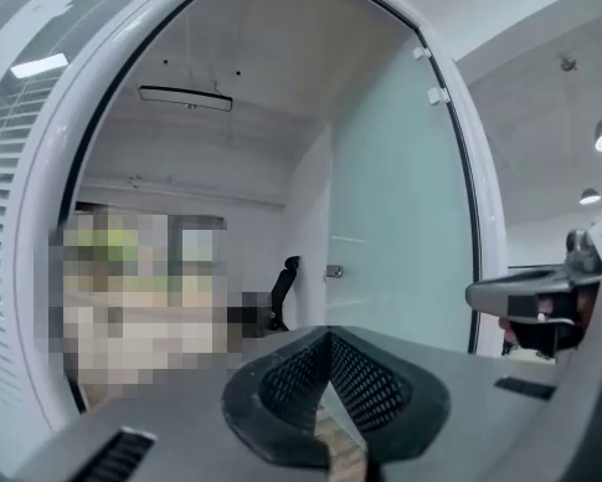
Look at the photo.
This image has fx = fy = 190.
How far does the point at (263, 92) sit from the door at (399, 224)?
2.78 metres.

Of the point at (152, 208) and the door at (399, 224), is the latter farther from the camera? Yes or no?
No.

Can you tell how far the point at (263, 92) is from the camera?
2.28 metres.

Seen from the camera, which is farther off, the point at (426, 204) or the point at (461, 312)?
The point at (426, 204).

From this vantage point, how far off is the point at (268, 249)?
3.46 metres.

